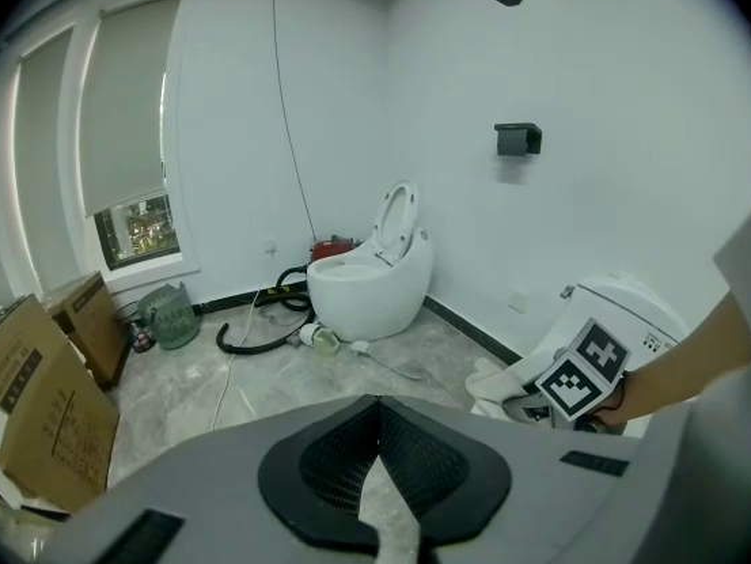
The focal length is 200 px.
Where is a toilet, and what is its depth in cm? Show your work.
Position in the image: (367, 292)
Edge pixels: (326, 326), (426, 232)
Span in the image = √((426 − 326)² + (326 − 232)²) = 137 px
Actual span ≈ 69.8 cm
Distance = focal length × actual span ÷ span in the image = 200 × 69.8 ÷ 137 = 101.9 cm
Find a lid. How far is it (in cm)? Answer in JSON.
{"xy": [387, 233], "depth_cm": 113.3}
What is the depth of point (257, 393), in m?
0.784
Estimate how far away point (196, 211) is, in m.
1.048
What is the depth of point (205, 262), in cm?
120.0
